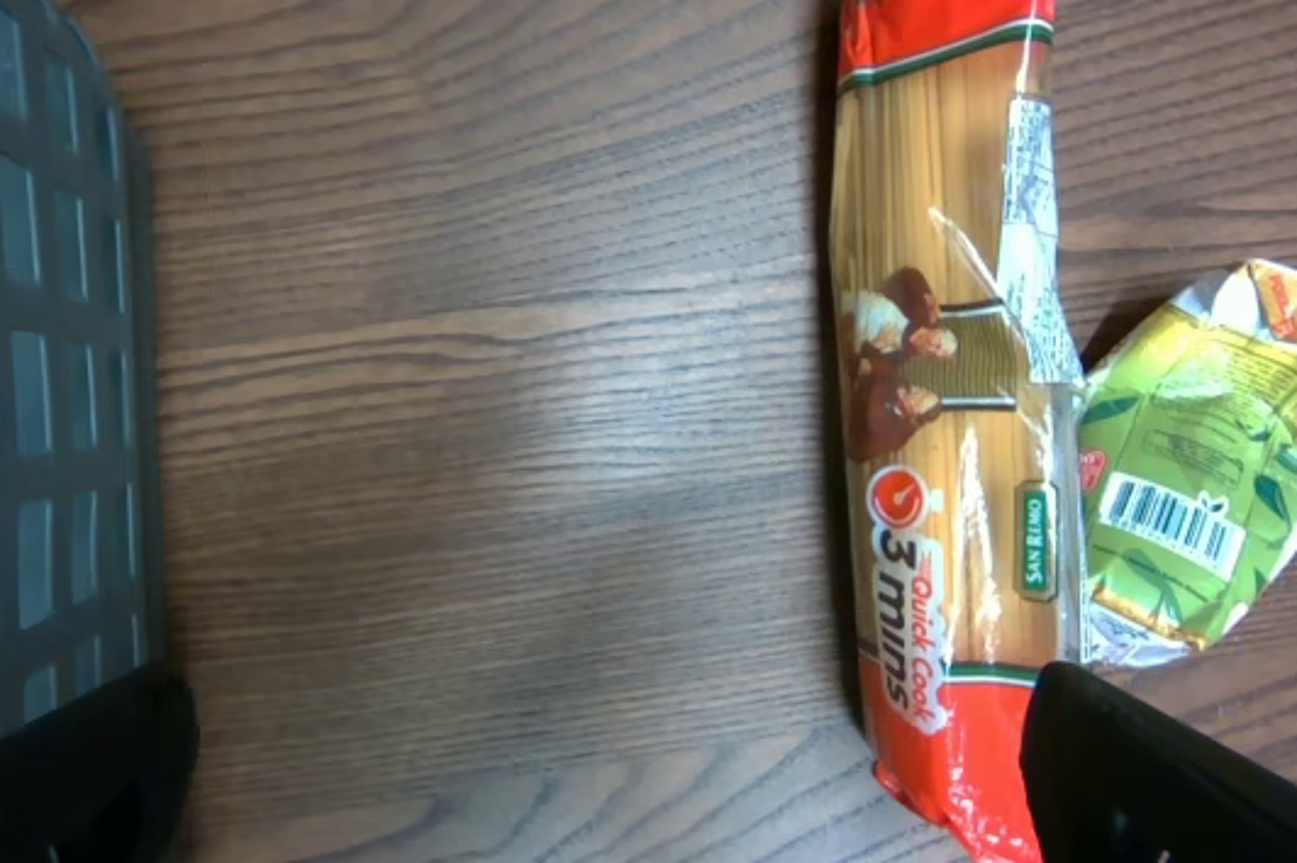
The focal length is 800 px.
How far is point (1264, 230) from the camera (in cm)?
28.0
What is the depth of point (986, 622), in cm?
21.7
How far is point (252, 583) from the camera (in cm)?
26.3
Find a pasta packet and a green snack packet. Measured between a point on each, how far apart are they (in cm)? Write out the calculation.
Pasta packet: pixel (959, 354), depth ≈ 22.3 cm
Green snack packet: pixel (1222, 420), depth ≈ 23.5 cm
Gap in the image plane ≈ 8.7 cm
Depth gap = 23.5 - 22.3 = 1.2 cm
Distance = √(gap in the image plane² + depth gap²) = √(8.7² + 1.2²) = 8.8 cm
